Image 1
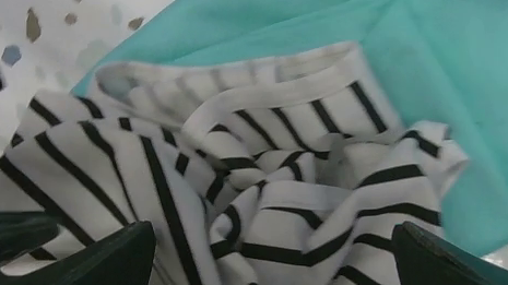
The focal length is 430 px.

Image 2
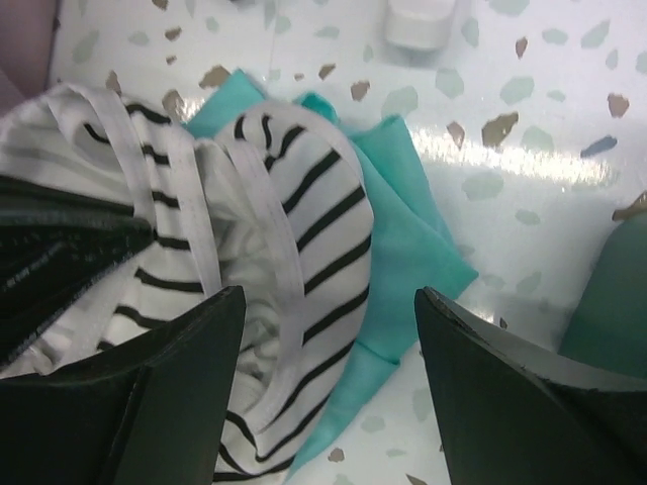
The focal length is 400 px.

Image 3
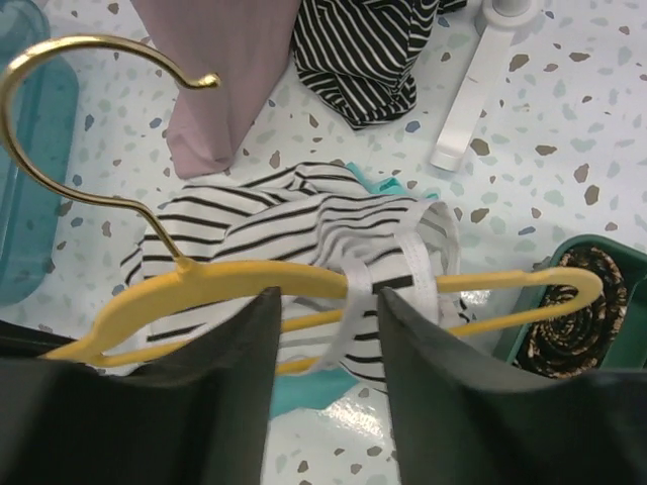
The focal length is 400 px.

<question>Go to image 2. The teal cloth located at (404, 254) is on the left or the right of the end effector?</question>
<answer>right</answer>
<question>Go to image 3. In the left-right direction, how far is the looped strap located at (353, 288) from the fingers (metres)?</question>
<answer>right 0.011</answer>
